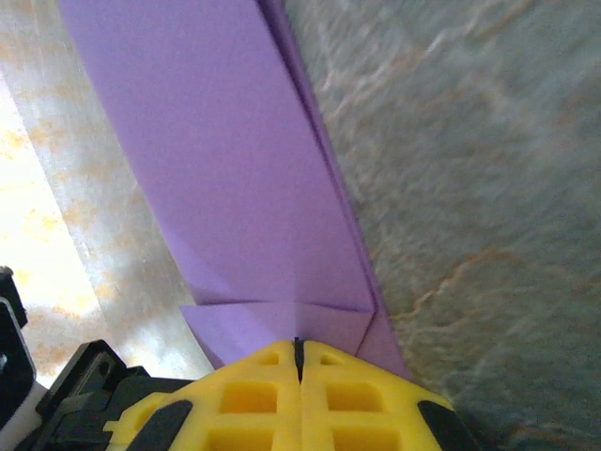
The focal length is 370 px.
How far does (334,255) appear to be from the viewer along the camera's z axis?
0.073 m

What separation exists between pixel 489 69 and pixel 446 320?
0.037 m

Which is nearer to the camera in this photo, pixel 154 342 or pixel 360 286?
pixel 360 286

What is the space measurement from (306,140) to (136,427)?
119 millimetres

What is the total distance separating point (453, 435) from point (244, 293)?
70 millimetres

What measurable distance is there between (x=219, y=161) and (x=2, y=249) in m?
0.664

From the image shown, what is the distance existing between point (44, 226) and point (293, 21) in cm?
69.6

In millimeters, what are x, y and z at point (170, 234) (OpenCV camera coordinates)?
(-51, 5, 140)

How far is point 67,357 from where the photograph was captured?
61.7 cm

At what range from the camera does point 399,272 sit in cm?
6.2

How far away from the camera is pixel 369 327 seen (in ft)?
0.238

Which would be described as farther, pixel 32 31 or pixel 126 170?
pixel 32 31

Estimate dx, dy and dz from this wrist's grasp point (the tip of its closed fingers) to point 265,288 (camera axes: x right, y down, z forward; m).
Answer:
(-0.011, -0.017, 0.007)

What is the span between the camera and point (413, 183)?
5.4 centimetres

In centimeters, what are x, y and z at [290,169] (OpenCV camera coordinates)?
(-0.3, -1.1, 7.4)

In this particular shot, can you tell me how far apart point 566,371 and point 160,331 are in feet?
0.820

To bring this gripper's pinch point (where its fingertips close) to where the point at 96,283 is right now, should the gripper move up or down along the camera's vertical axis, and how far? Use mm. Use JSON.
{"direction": "down", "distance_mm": 49}

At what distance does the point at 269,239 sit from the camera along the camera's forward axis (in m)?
0.089

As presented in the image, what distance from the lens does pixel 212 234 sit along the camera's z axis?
113 mm

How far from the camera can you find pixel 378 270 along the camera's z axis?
0.214 feet

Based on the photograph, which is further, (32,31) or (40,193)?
(40,193)

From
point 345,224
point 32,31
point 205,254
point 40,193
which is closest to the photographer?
point 345,224

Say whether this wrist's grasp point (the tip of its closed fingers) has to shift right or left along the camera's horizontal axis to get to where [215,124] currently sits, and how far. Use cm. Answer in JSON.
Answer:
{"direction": "left", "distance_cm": 2.2}

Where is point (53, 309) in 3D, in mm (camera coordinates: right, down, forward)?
(-420, 146, 609)

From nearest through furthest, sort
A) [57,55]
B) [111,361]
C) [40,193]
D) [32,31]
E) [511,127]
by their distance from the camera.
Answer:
[511,127], [111,361], [57,55], [32,31], [40,193]

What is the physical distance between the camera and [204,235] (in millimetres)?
118

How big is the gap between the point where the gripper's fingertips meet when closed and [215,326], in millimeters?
55
